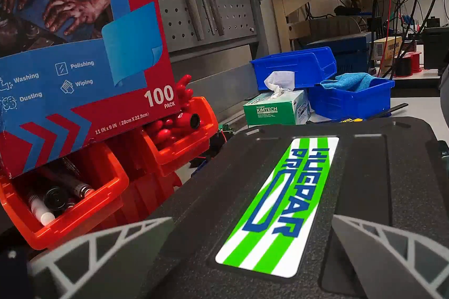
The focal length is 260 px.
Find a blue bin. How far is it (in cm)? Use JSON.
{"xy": [333, 103], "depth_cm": 56.3}
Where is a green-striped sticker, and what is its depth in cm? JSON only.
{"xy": [267, 241], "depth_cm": 12.6}
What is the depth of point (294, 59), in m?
0.57
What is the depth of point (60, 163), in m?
0.25
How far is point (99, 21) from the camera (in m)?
0.20
